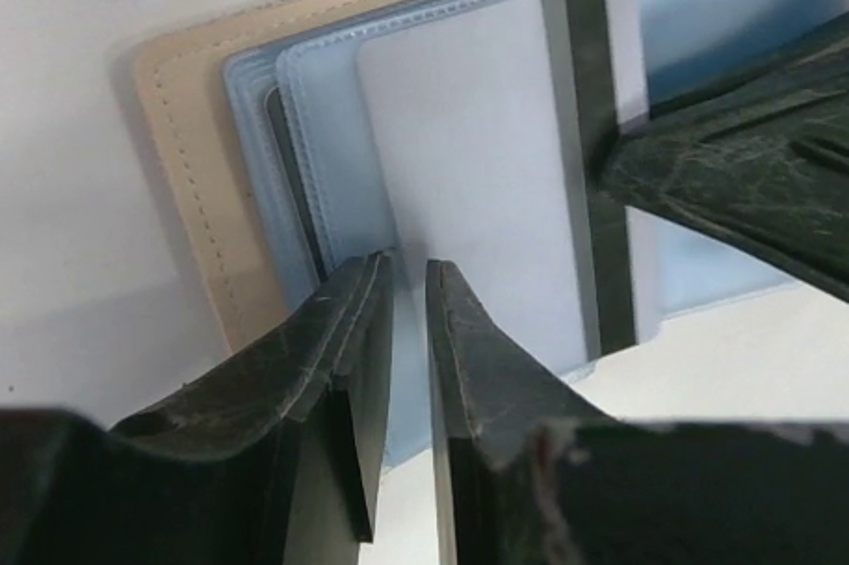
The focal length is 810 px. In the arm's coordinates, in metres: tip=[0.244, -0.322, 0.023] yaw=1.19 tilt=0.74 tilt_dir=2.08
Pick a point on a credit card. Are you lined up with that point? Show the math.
Credit card: at (467, 158)
Going straight down, the gripper lands at: (367, 244)
Gap right in the image ≈ 0.018 m
Gap up in the image ≈ 0.018 m
Image right, in the arm's axes = (cos(yaw), sin(yaw)) = (cos(1.19), sin(1.19)) = (0.372, 0.928)
Image up, in the arm's axes = (-sin(yaw), cos(yaw)) = (-0.928, 0.372)
Move = gap right · image right + gap up · image up = 0.018 · (0.372, 0.928) + 0.018 · (-0.928, 0.372) = (-0.010, 0.023) m
Goal = tip + move = (0.244, -0.322) + (-0.010, 0.023) = (0.234, -0.299) m
Distance to move = √((-0.010)² + 0.023²) = 0.025 m
Lined up (within 0.02 m)? 0.025 ≥ 0.02, so no
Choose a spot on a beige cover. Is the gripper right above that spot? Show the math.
Beige cover: at (179, 158)
Going straight down, the gripper lands at: (367, 244)
Gap right in the image ≈ -0.036 m
Gap up in the image ≈ 0.025 m
Image right, in the arm's axes = (cos(yaw), sin(yaw)) = (cos(1.19), sin(1.19)) = (0.372, 0.928)
Image up, in the arm's axes = (-sin(yaw), cos(yaw)) = (-0.928, 0.372)
Move = gap right · image right + gap up · image up = -0.036 · (0.372, 0.928) + 0.025 · (-0.928, 0.372) = (-0.037, -0.024) m
Goal = tip + move = (0.244, -0.322) + (-0.037, -0.024) = (0.207, -0.346) m
Distance to move = √((-0.037)² + (-0.024)²) = 0.044 m
Lined up (within 0.02 m)? 0.044 ≥ 0.02, so no
